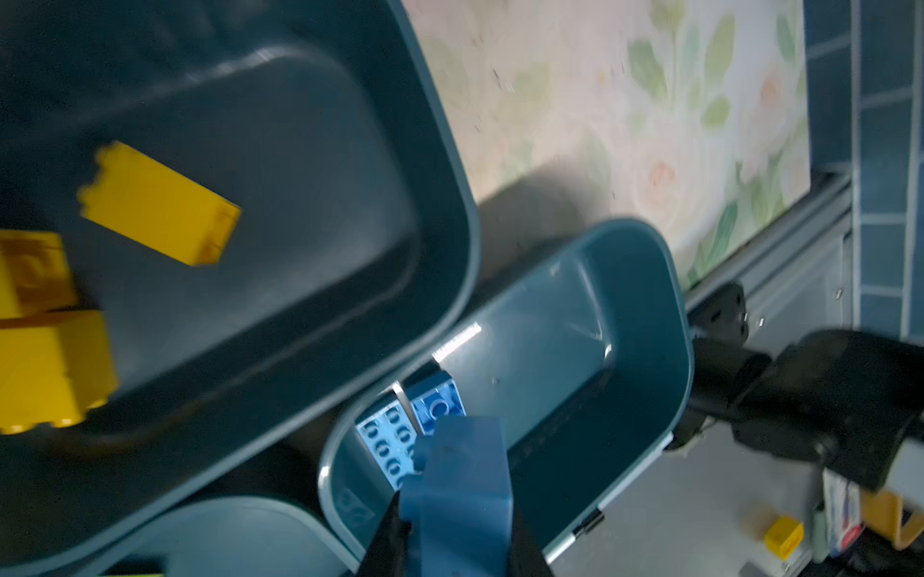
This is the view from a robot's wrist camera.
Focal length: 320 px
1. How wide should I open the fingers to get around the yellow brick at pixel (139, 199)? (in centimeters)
3.1 centimeters
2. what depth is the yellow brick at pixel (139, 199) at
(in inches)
5.1 inches
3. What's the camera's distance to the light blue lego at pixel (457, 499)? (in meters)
0.064 meters
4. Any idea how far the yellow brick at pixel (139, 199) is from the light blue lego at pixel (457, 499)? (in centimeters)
16.3 centimeters
